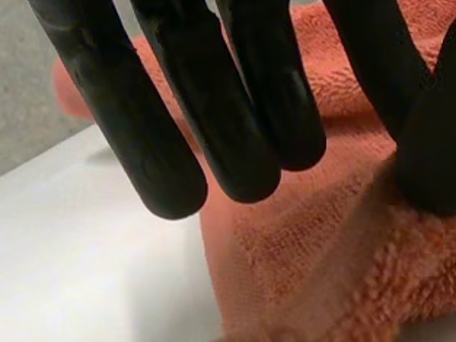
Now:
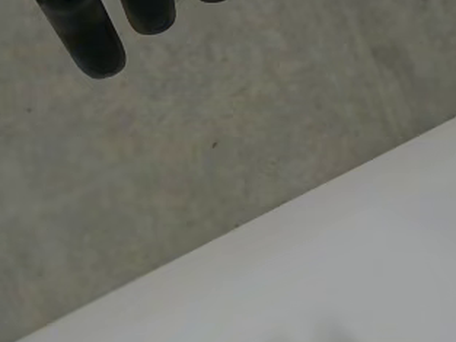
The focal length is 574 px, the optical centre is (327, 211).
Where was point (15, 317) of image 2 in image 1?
out of view
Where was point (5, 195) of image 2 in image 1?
out of view
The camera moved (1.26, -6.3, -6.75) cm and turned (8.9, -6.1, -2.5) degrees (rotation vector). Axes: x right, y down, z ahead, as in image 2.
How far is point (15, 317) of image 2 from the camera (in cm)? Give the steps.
Same point in image 1: out of view, so can't triangulate
Depth by eye ≈ 63.3 cm
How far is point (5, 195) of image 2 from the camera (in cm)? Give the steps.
Same point in image 1: out of view, so can't triangulate
Depth by eye ≈ 60.9 cm
